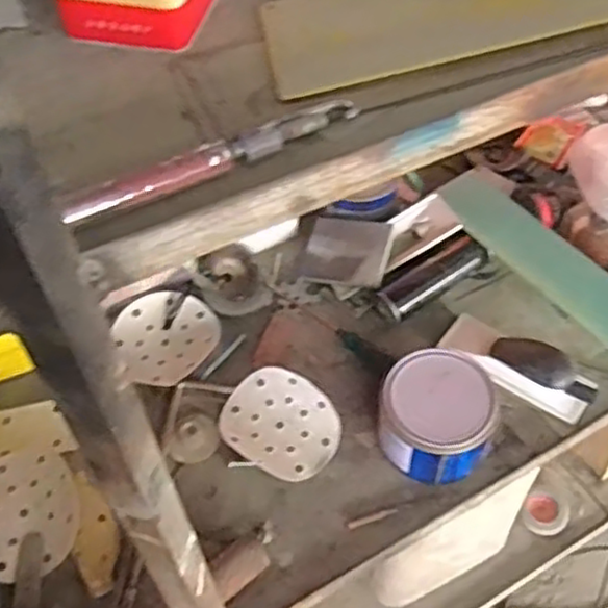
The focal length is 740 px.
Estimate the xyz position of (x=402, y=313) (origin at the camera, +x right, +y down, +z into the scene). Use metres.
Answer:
(0.134, 0.013, 0.996)

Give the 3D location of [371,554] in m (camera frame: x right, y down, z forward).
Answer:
(0.076, 0.276, 0.838)

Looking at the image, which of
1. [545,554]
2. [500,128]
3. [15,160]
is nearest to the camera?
[15,160]

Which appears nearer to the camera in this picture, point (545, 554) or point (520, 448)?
point (520, 448)

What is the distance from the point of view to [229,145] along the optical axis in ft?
1.229

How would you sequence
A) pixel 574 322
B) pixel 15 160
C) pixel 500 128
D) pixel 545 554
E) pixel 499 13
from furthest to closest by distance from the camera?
pixel 545 554
pixel 574 322
pixel 499 13
pixel 500 128
pixel 15 160

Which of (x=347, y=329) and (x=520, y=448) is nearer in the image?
(x=520, y=448)

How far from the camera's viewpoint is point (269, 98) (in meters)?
0.416

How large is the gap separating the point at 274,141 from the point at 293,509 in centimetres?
59.4

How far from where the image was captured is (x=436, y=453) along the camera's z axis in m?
0.818

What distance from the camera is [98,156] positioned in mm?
391

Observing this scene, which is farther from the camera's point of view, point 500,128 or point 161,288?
point 161,288

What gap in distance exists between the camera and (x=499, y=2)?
1.545 feet

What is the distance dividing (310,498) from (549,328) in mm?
398

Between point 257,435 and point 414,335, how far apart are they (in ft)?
0.820

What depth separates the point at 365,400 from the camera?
0.950 m

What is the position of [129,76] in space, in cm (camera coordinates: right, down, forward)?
(-10.2, -13.4, 43.7)

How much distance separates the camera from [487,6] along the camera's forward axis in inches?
18.44

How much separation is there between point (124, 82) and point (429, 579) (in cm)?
102.5

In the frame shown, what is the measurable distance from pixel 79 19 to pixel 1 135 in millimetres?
215

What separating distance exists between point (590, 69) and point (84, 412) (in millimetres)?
340

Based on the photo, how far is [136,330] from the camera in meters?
1.009

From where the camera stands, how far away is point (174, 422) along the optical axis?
0.933 meters
